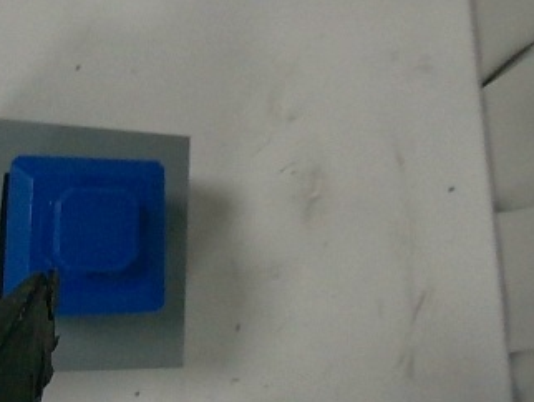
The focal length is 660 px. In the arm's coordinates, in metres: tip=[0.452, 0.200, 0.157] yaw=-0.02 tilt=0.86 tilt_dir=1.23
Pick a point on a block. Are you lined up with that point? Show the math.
Block: pixel (88, 236)
Where the gripper would land if lowered straight down: (147, 293)
Offset right in the image ≈ -0.020 m
Offset up in the image ≈ 0.015 m
Image right, in the arm's axes = (cos(yaw), sin(yaw)) = (cos(-0.02), sin(-0.02)) = (1.000, -0.020)
Image up, in the arm's axes = (-sin(yaw), cos(yaw)) = (0.020, 1.000)
Move = offset right * image right + offset up * image up = -0.020 * (1.000, -0.020) + 0.015 * (0.020, 1.000) = (-0.020, 0.015) m
Goal = tip + move = (0.452, 0.200) + (-0.020, 0.015) = (0.432, 0.215) m
Length of the move = sqrt((-0.020)^2 + 0.015^2) = 0.025 m
Lined up (within 0.02 m)? 0.025 >= 0.02, so no
